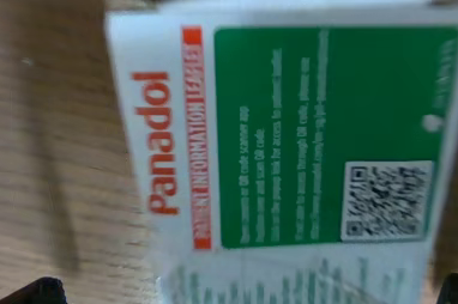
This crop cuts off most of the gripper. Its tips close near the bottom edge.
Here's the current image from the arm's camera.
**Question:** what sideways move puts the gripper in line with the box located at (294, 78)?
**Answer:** 0.008 metres right.

